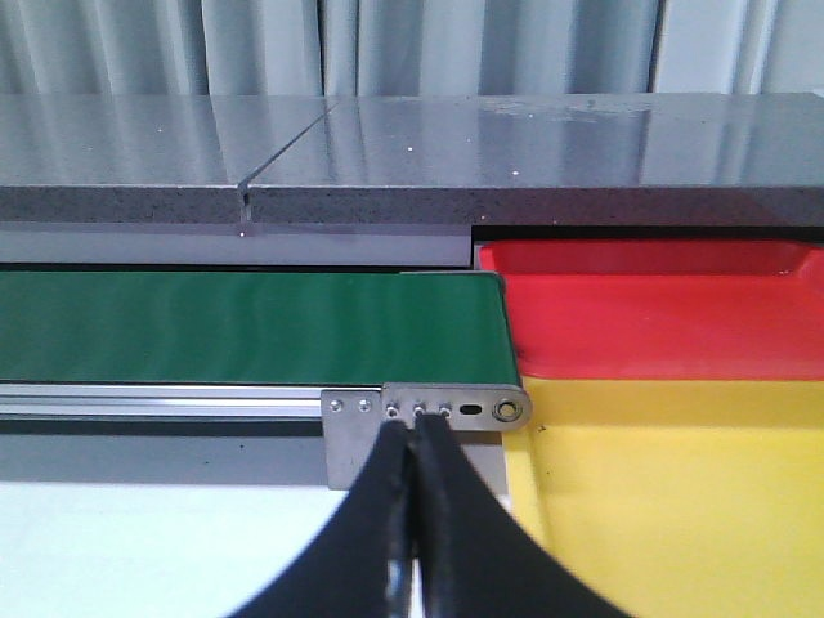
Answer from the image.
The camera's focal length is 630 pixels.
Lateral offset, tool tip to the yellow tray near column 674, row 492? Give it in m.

0.145 metres to the right

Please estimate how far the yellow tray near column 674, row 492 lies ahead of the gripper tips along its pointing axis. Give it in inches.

7.9 inches

